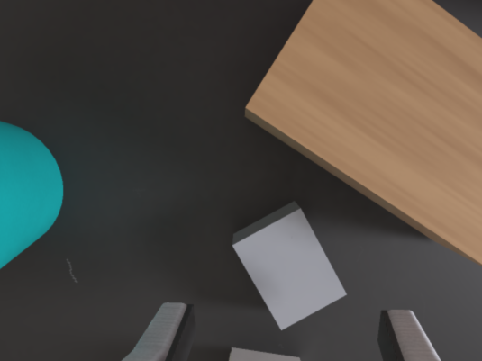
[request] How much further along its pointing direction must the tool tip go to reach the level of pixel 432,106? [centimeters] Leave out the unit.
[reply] 1.3
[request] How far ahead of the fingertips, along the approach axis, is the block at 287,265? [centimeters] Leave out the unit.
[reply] 2.3
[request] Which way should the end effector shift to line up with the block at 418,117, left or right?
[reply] right
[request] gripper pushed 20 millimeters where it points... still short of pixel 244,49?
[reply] yep
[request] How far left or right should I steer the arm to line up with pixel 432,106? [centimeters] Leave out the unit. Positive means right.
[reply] 4.3
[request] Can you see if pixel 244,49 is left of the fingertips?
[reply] yep
